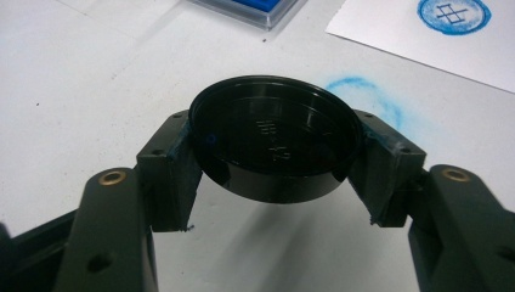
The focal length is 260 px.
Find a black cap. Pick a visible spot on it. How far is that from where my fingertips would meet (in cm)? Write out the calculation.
Where the fingertips would meet: at (269, 134), depth ≈ 10.8 cm
Black cap: at (276, 142), depth ≈ 8.5 cm
Forward = object depth - fingertip depth = 8.5 - 10.8 = -2.3 cm
Right of the fingertips ≈ 0.1 cm
Down from the fingertips ≈ 0.4 cm
Total distance = √(forward² + right² + down²) = √((-2.3)² + 0.1² + 0.4²) = 2.3 cm
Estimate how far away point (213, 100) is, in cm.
8.6
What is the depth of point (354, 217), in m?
0.127
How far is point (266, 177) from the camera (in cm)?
6.1
